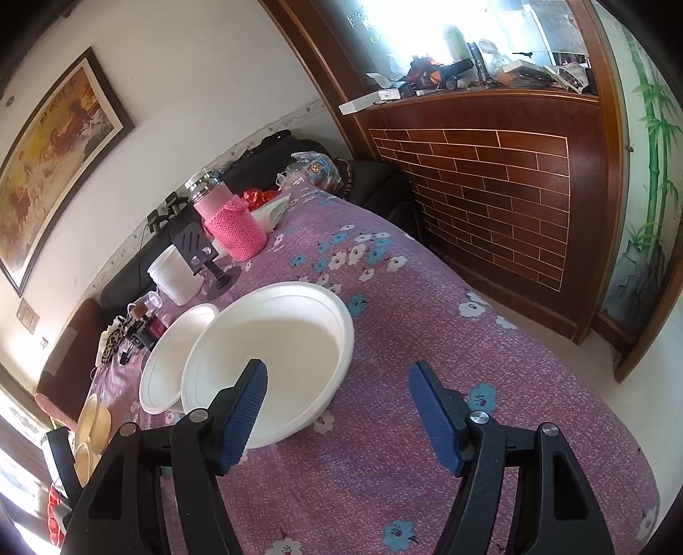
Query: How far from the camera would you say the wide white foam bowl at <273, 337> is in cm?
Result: Approx. 24.2 cm
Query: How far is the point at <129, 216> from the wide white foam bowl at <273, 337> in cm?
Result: Approx. 185.7 cm
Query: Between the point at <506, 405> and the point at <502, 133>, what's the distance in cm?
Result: Approx. 71.2 cm
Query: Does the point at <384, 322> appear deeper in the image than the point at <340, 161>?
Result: Nope
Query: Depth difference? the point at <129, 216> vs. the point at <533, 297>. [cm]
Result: Approx. 54.0 cm
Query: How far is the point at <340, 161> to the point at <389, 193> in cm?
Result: Approx. 41.0 cm
